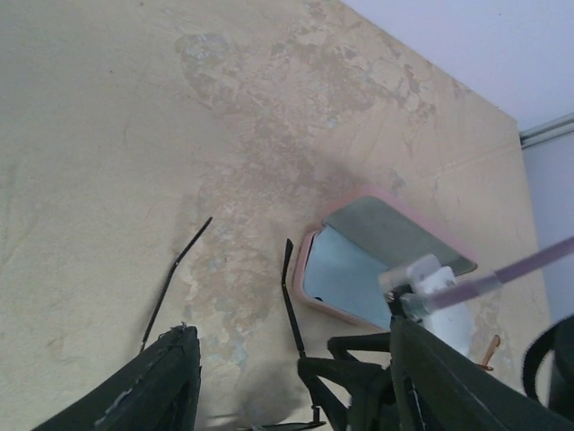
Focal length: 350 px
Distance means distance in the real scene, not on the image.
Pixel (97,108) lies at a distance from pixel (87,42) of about 0.054m.
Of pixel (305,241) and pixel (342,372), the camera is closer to pixel (342,372).
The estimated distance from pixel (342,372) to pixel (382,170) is 0.265m.
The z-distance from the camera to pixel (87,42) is 0.264m.
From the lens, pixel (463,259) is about 0.344m away.
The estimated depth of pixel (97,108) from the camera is 0.257m.
